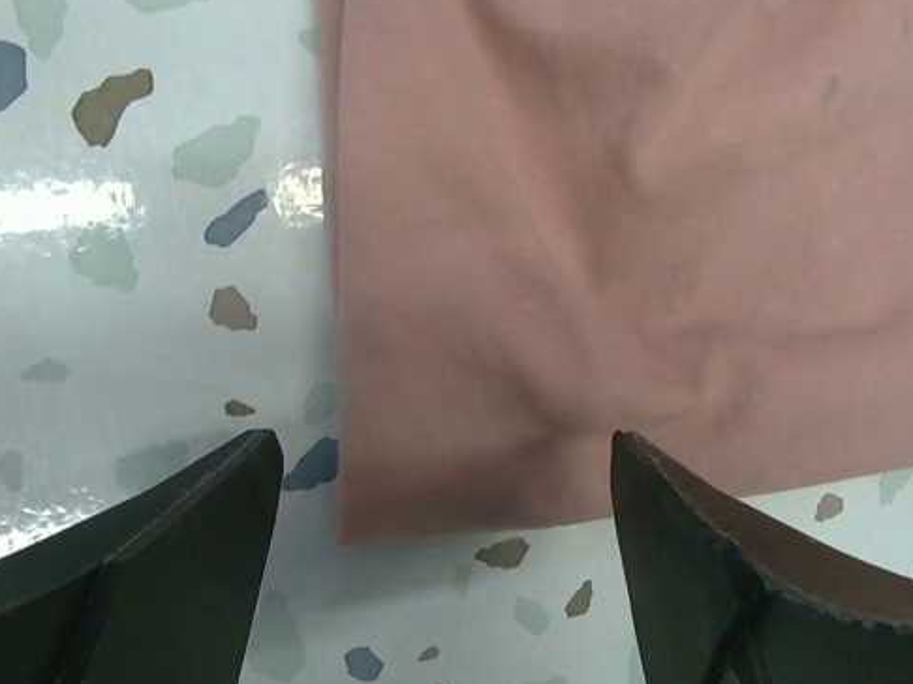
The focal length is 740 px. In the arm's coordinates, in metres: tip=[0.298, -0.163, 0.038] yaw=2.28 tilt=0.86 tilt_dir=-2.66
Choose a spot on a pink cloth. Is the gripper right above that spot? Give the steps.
Pink cloth: pixel (703, 164)
Going straight down, the gripper lands at: (424, 431)
Gap right in the picture ≈ 0.065 m
Gap up in the picture ≈ 0.062 m
Picture right, in the arm's axes = (cos(yaw), sin(yaw)) = (cos(2.28), sin(2.28)) = (-0.651, 0.759)
Picture up, in the arm's axes = (-sin(yaw), cos(yaw)) = (-0.759, -0.651)
Move = gap right × picture right + gap up × picture up = 0.065 × (-0.651, 0.759) + 0.062 × (-0.759, -0.651) = (-0.089, 0.009) m
Target = tip + move = (0.298, -0.163) + (-0.089, 0.009) = (0.209, -0.154) m
Distance to move = √((-0.089)² + 0.009²) = 0.089 m
Lined up (within 0.02 m)? 0.089 ≥ 0.02, so no
